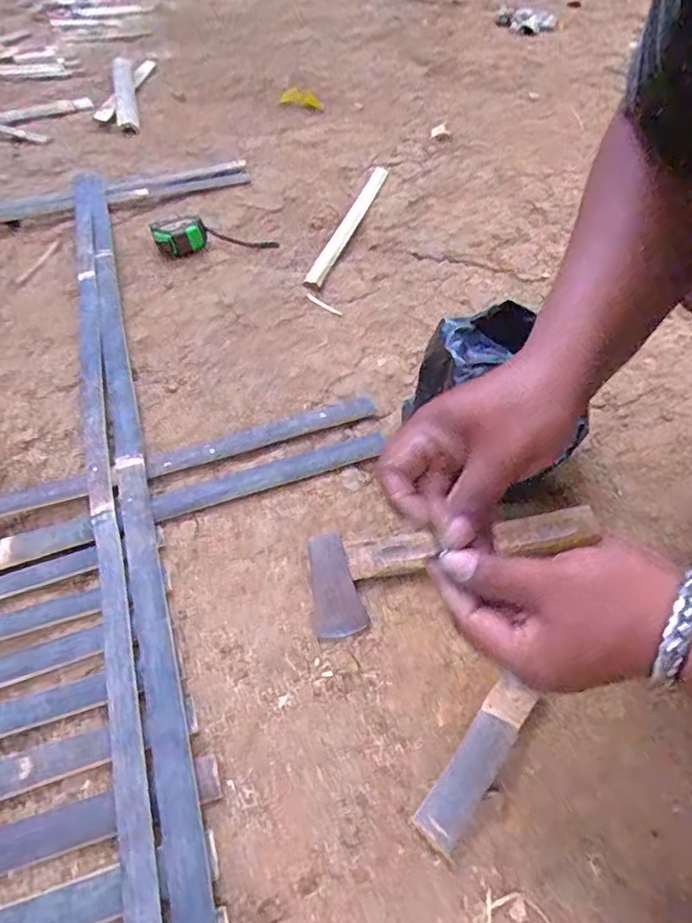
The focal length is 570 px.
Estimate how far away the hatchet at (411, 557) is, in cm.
53.4
